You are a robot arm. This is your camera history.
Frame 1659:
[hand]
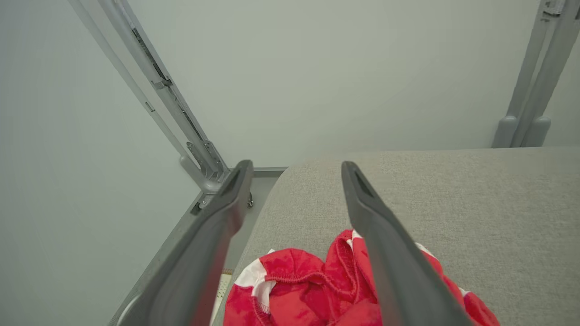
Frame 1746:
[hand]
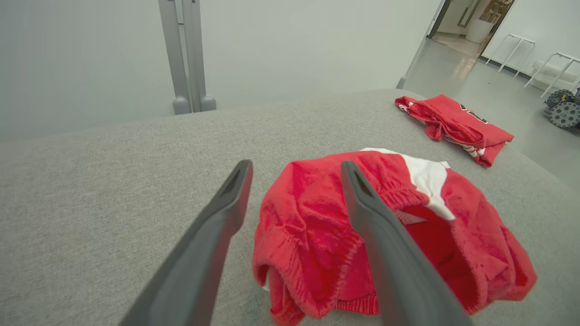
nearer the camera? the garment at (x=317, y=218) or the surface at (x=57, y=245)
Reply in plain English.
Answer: Of the garment at (x=317, y=218) and the surface at (x=57, y=245), nearest the camera position is the garment at (x=317, y=218).
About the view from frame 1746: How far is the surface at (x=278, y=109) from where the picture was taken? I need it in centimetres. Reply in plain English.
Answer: The distance from the camera to the surface at (x=278, y=109) is 39.1 centimeters.
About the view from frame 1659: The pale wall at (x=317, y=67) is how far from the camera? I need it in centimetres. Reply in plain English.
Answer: The distance between the camera and the pale wall at (x=317, y=67) comes out to 61.1 centimeters.
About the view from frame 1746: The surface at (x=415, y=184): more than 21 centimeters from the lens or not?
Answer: nope
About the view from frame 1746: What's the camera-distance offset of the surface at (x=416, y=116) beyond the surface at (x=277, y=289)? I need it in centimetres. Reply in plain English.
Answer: The difference in camera distance, the surface at (x=416, y=116) minus the surface at (x=277, y=289), is 29.9 centimeters.
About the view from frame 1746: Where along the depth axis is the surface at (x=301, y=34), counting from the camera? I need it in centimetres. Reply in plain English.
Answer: The photo places the surface at (x=301, y=34) at a depth of 65.5 centimeters.
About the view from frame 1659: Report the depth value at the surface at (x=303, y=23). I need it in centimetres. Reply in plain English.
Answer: In camera coordinates, the surface at (x=303, y=23) has a depth of 54.8 centimeters.
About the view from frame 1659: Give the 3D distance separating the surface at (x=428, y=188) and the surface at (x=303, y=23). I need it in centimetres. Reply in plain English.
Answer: Straight-line distance, the surface at (x=428, y=188) to the surface at (x=303, y=23): 47.5 centimeters.
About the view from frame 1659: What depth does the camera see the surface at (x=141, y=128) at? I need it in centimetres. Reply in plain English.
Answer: The distance between the lens and the surface at (x=141, y=128) is 70.4 centimeters.
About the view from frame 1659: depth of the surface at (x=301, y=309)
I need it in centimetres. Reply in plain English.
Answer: The surface at (x=301, y=309) lies at roughly 20.9 centimeters from the camera.
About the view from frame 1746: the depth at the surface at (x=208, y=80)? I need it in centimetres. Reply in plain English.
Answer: The estimated depth of the surface at (x=208, y=80) from the camera is 60.4 centimeters.
